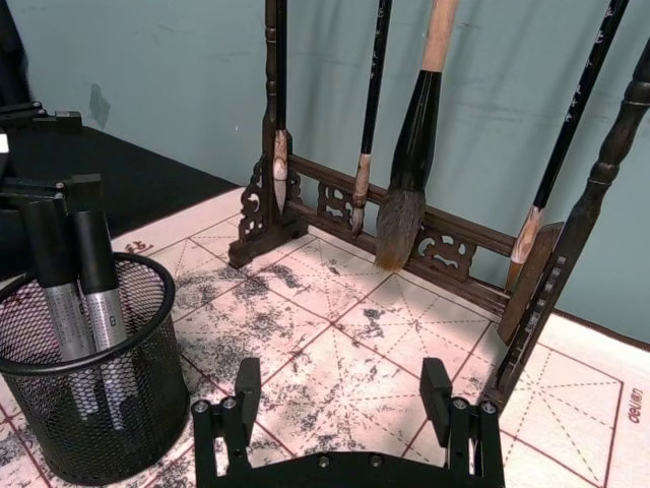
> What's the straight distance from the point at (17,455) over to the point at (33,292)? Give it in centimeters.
9.3 cm
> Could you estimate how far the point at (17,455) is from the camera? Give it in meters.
0.225 m
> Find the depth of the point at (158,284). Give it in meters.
0.227 m
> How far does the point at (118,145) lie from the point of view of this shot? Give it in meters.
0.655 m
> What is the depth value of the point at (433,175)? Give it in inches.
15.4 in
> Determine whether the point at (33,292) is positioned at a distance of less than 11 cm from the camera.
no
